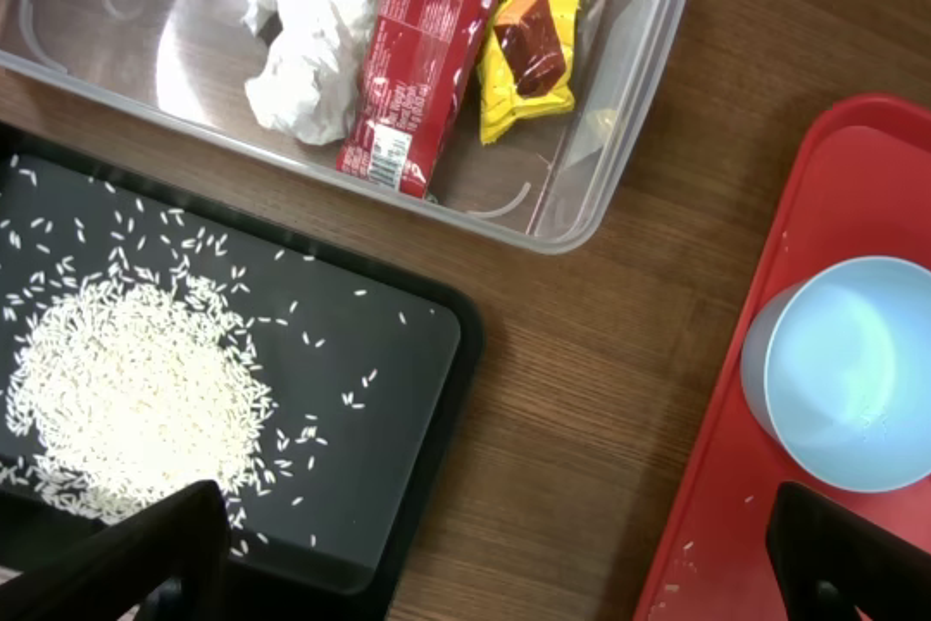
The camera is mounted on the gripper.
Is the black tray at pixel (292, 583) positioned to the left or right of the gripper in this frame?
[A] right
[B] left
B
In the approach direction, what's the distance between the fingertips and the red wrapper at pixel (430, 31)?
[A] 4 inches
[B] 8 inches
B
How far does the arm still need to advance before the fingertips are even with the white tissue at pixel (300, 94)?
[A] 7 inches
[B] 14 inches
A
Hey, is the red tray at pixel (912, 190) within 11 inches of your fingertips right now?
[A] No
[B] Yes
A
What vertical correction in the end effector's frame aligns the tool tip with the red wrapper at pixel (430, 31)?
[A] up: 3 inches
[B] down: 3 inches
A
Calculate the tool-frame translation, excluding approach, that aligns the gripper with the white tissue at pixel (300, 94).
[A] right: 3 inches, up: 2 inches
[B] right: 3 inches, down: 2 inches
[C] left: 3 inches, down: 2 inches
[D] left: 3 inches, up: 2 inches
D
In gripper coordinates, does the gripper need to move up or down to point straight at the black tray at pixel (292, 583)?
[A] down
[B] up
A
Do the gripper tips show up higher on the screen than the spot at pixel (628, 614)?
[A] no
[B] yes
B
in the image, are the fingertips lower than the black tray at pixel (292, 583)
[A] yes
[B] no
B
